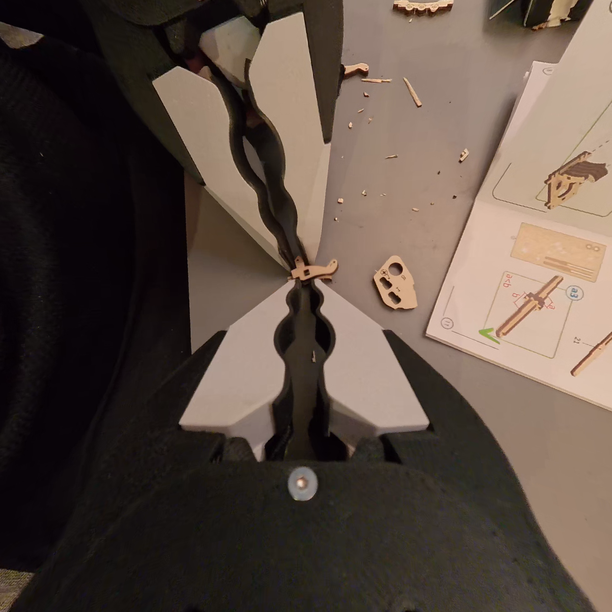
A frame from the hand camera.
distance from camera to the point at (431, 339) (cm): 14
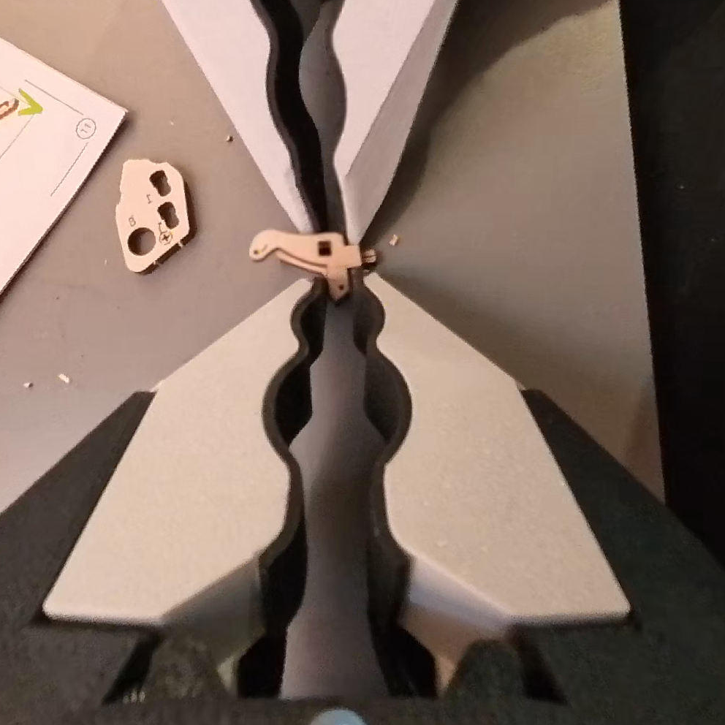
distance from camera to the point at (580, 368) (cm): 15
